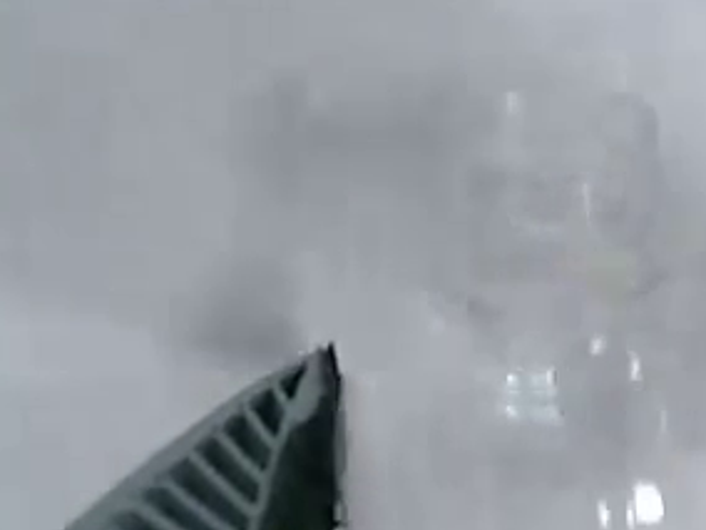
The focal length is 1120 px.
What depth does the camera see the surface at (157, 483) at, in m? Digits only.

0.105

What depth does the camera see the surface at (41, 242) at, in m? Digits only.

0.131

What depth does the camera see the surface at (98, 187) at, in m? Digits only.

0.127

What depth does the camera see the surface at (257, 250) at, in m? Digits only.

0.130

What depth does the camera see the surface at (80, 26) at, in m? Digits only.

0.117

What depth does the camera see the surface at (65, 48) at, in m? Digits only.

0.118

